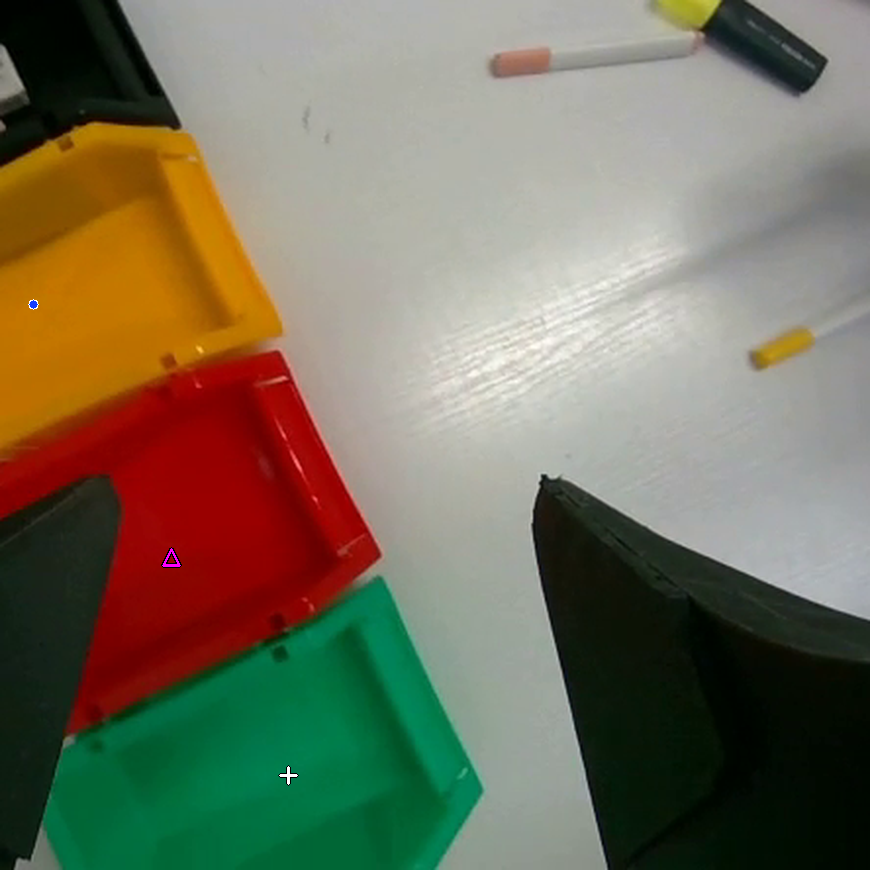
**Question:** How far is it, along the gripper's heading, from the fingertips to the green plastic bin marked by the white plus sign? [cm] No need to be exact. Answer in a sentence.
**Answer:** In the pointing direction, the distance still to close between the jaws and the green plastic bin marked by the white plus sign is 3 cm.

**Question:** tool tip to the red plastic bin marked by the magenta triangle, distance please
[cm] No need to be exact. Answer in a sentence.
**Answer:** The gap between the jaw tips and the red plastic bin marked by the magenta triangle is about 29 cm.

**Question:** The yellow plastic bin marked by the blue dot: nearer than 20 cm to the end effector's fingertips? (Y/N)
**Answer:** N.

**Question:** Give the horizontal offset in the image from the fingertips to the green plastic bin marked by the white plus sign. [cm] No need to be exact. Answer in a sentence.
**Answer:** With respect to the gripper tips, the lateral displacement of the green plastic bin marked by the white plus sign is 3 cm to the left.

